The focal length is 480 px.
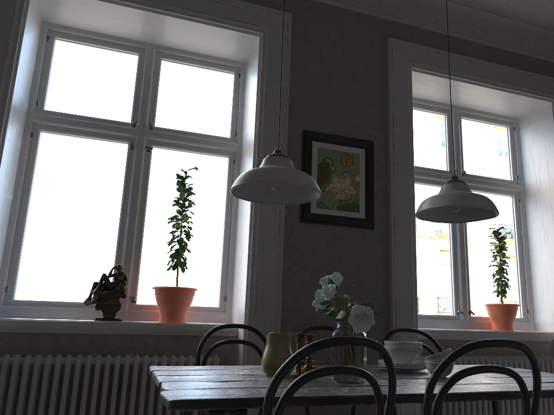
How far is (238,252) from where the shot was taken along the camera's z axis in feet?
10.1

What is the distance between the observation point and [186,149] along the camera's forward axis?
3262mm

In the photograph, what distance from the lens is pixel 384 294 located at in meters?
3.10

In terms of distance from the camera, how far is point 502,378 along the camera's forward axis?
2.07 meters

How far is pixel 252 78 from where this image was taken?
324 cm

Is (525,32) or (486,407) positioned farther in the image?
(525,32)

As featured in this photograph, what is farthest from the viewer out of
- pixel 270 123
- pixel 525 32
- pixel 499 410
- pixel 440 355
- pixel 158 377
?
pixel 525 32

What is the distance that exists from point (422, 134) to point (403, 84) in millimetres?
5156

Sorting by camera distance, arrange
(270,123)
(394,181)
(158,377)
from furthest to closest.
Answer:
(394,181), (270,123), (158,377)

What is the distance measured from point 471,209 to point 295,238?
1.07 metres

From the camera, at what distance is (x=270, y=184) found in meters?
2.12

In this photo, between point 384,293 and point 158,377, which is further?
point 384,293

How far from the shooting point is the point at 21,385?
2.43 meters

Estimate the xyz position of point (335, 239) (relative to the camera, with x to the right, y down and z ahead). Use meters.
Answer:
(0.24, 0.20, 3.06)

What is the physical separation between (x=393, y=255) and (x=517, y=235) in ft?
5.14

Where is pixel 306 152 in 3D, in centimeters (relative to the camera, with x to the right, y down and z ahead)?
(6, -36, 310)

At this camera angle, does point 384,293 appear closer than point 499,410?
No

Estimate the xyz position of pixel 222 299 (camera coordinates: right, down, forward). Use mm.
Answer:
(-495, 600, 3137)

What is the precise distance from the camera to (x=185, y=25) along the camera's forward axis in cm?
308

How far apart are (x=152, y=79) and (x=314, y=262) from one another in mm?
1664

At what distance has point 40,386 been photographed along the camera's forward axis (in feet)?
8.36

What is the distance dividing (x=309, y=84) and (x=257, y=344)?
1718mm

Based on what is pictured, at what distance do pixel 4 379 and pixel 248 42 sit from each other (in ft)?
8.00
